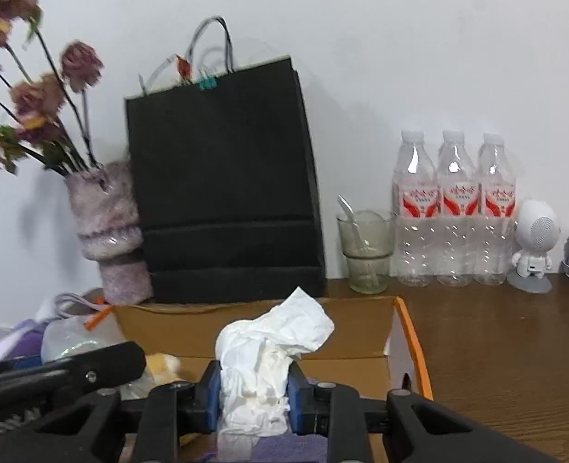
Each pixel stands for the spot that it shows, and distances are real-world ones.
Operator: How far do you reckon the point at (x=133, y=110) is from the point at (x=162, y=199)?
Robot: 5.5 in
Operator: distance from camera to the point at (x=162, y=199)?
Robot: 18.1 in
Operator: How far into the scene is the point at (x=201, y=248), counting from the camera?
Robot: 18.4 in
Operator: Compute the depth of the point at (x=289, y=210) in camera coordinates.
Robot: 16.7 in
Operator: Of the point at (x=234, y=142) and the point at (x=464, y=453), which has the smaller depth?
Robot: the point at (x=464, y=453)
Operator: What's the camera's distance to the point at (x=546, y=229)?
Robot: 15.8 in
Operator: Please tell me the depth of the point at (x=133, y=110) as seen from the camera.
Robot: 17.1 in
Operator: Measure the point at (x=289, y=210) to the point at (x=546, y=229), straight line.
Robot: 15.2 in
